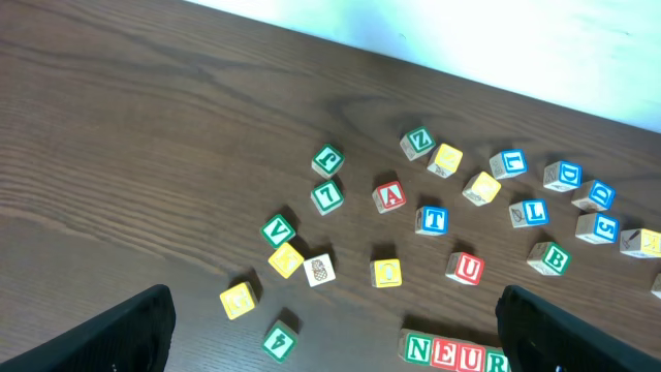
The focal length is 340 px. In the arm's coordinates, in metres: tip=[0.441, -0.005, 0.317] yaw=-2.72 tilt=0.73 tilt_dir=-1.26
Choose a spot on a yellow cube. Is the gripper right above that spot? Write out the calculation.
Yellow cube: pixel (285, 259)
Where the gripper would land: (304, 285)
Gap right in the picture ≈ -0.024 m
Gap up in the picture ≈ 0.028 m
Picture right, in the arm's axes = (cos(yaw), sin(yaw)) = (cos(-2.72), sin(-2.72)) = (-0.912, -0.409)
Picture up, in the arm's axes = (-sin(yaw), cos(yaw)) = (0.409, -0.912)
Move = gap right · picture right + gap up · picture up = -0.024 · (-0.912, -0.409) + 0.028 · (0.409, -0.912) = (0.033, -0.016) m
New position = tip + move = (0.441, -0.005) + (0.033, -0.016) = (0.474, -0.021) m
Length of the move = √(0.033² + (-0.016)²) = 0.037 m
Lined up (within 0.02 m)? 0.037 ≥ 0.02, so no
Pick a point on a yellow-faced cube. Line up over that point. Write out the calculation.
Yellow-faced cube: pixel (238, 298)
Where the gripper would land: (304, 285)
Gap right in the picture ≈ -0.073 m
Gap up in the picture ≈ -0.013 m
Picture right, in the arm's axes = (cos(yaw), sin(yaw)) = (cos(-2.72), sin(-2.72)) = (-0.912, -0.409)
Picture up, in the arm's axes = (-sin(yaw), cos(yaw)) = (0.409, -0.912)
Move = gap right · picture right + gap up · picture up = -0.073 · (-0.912, -0.409) + (-0.013) · (0.409, -0.912) = (0.061, 0.042) m
New position = tip + move = (0.441, -0.005) + (0.061, 0.042) = (0.502, 0.037) m
Length of the move = √(0.061² + 0.042²) = 0.074 m
Already lined up (within 0.02 m)? 0.074 ≥ 0.02, so no
